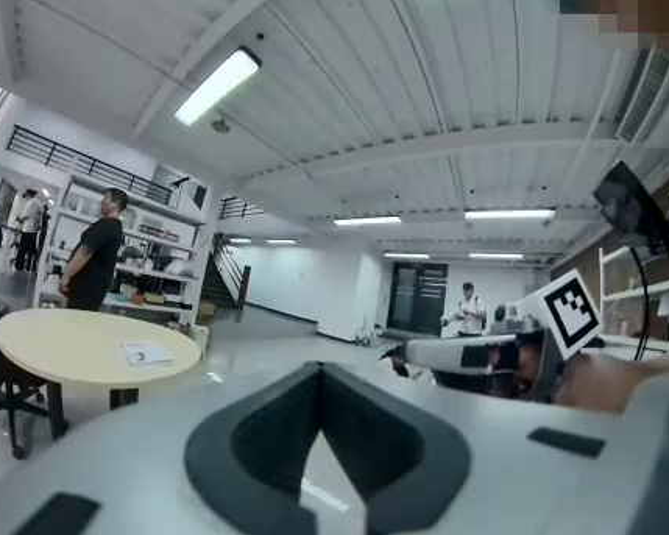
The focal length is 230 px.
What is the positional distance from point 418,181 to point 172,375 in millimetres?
3402

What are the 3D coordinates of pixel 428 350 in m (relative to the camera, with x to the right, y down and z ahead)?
(0.090, 0.080, 0.215)

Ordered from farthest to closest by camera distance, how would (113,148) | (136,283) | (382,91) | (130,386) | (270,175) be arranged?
(113,148)
(136,283)
(270,175)
(382,91)
(130,386)

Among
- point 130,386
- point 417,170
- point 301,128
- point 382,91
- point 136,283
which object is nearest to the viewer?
point 130,386

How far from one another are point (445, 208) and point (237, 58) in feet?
12.242

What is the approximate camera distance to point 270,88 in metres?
1.771

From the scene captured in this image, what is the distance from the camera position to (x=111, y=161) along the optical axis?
5129 mm

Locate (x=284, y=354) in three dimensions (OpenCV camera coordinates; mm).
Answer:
(-908, 1627, 4198)

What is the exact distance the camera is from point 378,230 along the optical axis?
18.290ft

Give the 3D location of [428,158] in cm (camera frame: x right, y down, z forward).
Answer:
(113.3, -129.0, 255.0)

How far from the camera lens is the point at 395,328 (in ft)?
21.274

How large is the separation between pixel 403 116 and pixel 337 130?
0.720 m

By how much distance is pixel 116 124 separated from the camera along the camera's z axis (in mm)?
2088

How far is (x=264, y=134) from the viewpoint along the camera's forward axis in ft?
8.283

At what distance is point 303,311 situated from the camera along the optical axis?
20.081ft

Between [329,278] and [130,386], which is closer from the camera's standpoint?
[130,386]

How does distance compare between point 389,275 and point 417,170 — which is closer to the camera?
point 417,170

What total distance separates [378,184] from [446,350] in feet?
11.664

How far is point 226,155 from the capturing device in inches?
120.65

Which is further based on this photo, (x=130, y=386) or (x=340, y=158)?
(x=340, y=158)

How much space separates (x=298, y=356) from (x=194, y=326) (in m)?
2.099

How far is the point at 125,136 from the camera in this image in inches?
88.83

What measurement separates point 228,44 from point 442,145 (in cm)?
211.7
